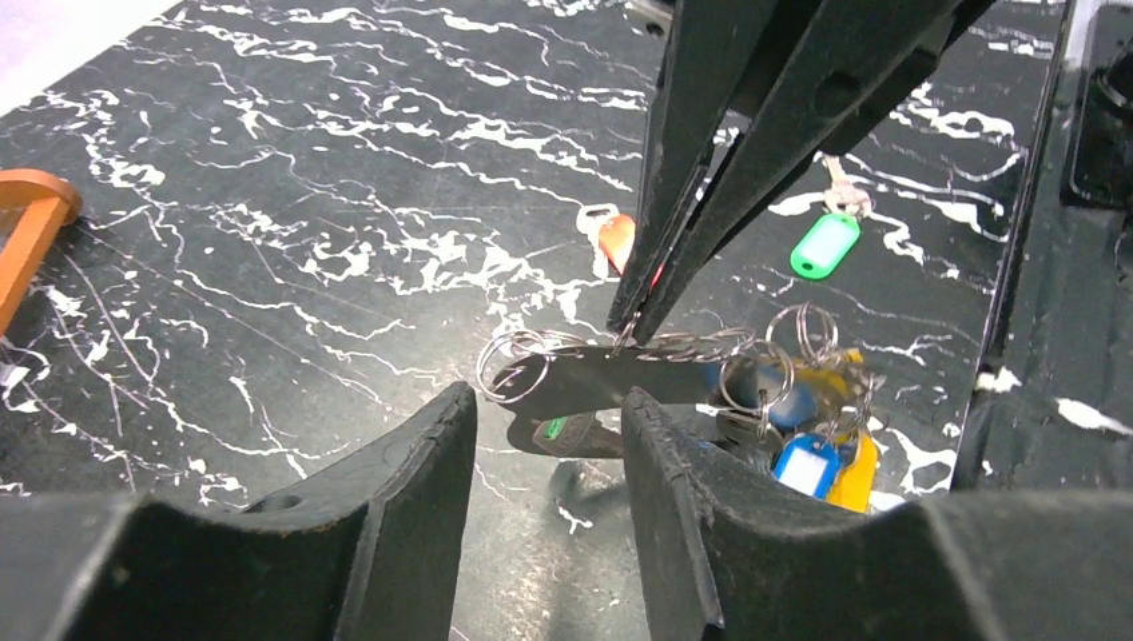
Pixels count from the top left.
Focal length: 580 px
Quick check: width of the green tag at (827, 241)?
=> About 0.9 inches.
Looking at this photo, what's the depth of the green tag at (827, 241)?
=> It's 12.2 inches away.
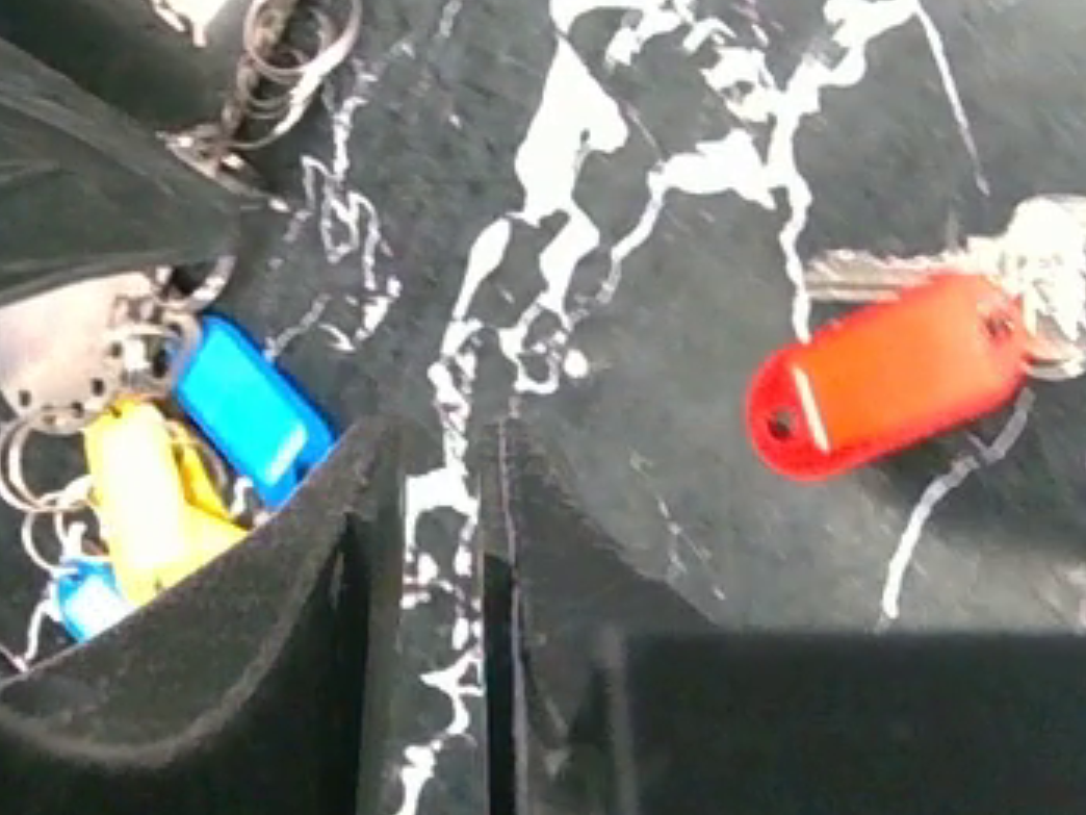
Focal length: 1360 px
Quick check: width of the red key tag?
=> About 0.9 inches.
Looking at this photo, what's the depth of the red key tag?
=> It's 8.3 inches away.
